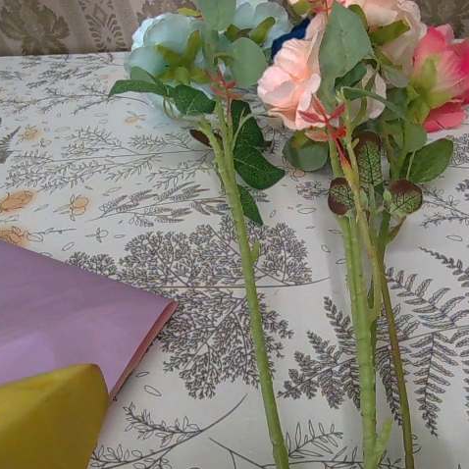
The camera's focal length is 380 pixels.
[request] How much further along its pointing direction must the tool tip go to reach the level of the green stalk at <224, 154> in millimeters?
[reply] 157 millimeters.
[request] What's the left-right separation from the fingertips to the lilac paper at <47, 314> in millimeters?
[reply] 116 millimeters to the left.
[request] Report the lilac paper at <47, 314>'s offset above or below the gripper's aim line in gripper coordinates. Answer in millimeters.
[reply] 38 millimeters down.
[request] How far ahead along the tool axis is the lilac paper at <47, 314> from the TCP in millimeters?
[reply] 78 millimeters.
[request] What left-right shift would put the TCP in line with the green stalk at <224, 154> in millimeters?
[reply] 40 millimeters to the left.
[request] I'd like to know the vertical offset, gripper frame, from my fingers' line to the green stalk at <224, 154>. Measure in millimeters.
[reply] 19 millimeters up.
